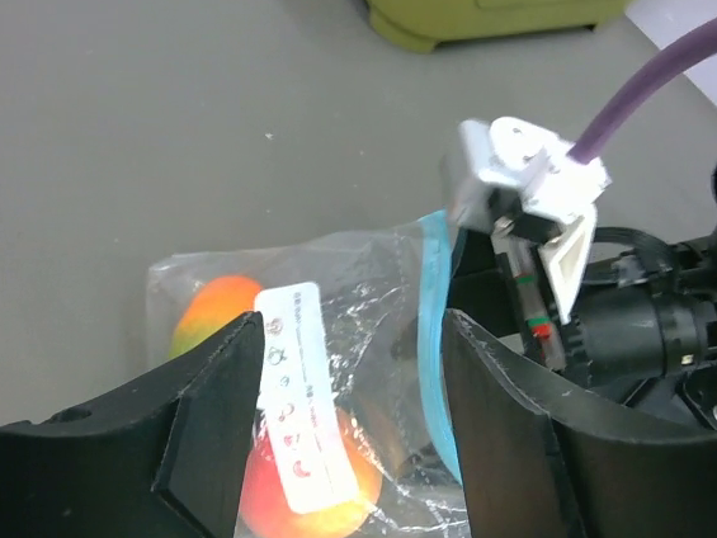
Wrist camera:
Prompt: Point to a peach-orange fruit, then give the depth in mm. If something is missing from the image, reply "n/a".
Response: (316,518), 240 mm

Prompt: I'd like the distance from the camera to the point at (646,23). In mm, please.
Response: 628

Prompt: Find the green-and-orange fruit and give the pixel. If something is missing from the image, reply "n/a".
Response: (207,311)

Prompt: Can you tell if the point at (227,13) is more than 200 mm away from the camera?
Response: yep

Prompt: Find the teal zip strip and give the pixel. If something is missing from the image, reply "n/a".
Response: (433,372)

